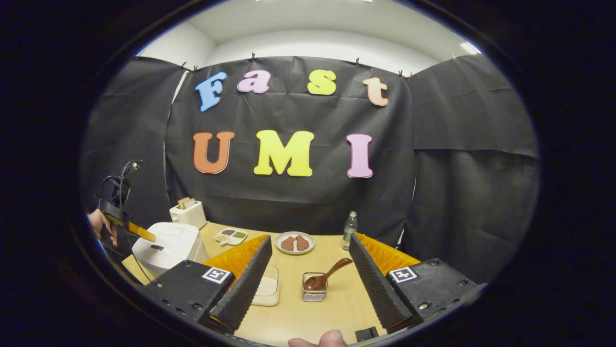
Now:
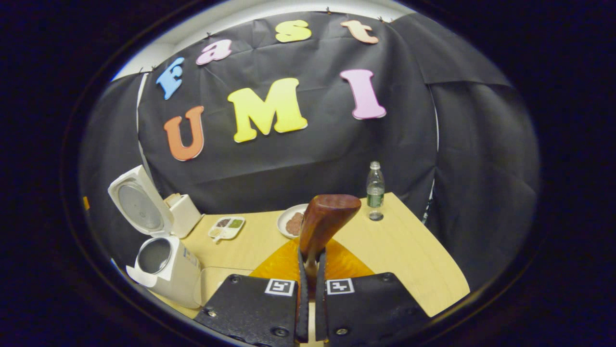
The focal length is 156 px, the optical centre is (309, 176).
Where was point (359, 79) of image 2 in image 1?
[359, 144]
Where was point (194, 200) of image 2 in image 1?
[204, 207]
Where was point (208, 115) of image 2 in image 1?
[237, 143]
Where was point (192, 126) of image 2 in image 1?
[220, 146]
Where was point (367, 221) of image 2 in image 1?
[341, 251]
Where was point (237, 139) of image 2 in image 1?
[256, 171]
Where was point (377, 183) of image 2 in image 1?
[352, 225]
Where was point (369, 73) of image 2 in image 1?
[369, 138]
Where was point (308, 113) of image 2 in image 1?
[314, 165]
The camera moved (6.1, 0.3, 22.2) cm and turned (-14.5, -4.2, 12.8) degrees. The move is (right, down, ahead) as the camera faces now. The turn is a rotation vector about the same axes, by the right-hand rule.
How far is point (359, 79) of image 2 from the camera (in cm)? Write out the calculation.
Match in image 1: (359, 144)
Lens distortion: too large to triangulate
Estimated depth ≈ 57.3 cm
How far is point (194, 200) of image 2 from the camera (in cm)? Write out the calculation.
Match in image 1: (204, 207)
Lens distortion: too large to triangulate
Estimated depth ≈ 69.0 cm
